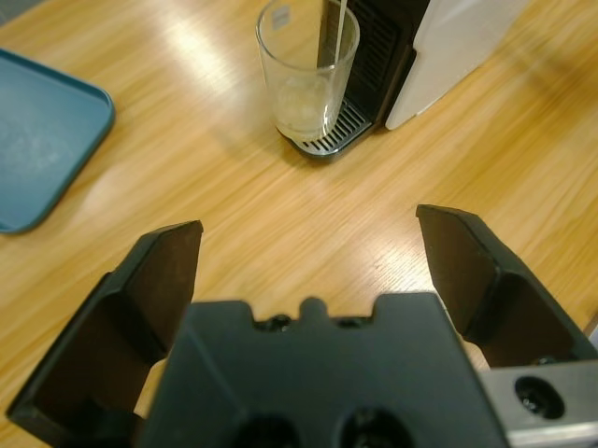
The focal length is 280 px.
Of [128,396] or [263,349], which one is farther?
[128,396]

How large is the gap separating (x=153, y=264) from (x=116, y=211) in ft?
0.74

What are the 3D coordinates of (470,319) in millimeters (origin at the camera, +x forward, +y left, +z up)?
(83, -49, -23)

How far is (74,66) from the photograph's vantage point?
0.30 metres

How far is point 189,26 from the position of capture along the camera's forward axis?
1.067 ft

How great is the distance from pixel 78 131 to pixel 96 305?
308 millimetres

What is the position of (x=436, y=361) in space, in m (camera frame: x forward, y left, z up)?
(0.046, -0.022, -0.020)

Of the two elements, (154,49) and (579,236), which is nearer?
(579,236)

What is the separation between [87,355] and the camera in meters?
0.06

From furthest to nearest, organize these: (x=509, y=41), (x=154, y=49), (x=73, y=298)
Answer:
(x=509, y=41)
(x=154, y=49)
(x=73, y=298)

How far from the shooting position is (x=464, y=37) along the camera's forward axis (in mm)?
223

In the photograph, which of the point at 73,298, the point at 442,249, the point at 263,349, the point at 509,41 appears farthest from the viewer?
the point at 509,41

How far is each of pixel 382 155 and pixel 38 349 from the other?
1.204 ft

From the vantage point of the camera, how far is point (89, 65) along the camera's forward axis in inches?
11.99

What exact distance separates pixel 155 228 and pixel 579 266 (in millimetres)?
422

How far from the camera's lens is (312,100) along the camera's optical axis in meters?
0.21

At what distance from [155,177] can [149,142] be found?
42 mm

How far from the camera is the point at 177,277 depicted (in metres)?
0.10

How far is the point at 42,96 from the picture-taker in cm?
28.9

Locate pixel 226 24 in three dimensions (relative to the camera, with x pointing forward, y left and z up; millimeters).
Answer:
(329, 94, 260)

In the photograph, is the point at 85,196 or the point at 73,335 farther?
the point at 85,196

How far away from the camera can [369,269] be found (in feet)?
0.87

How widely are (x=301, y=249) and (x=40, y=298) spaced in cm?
23.7
